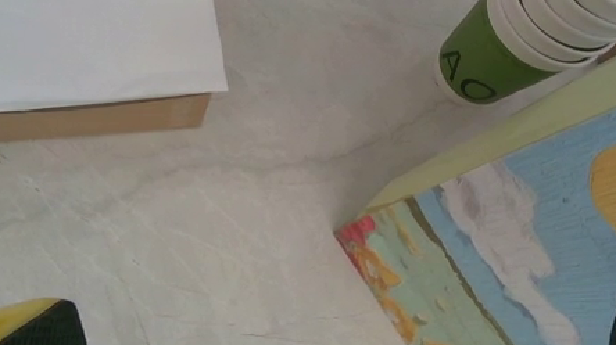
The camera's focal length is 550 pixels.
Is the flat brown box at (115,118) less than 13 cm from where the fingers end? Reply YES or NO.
NO
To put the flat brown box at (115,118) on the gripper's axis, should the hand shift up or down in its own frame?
down
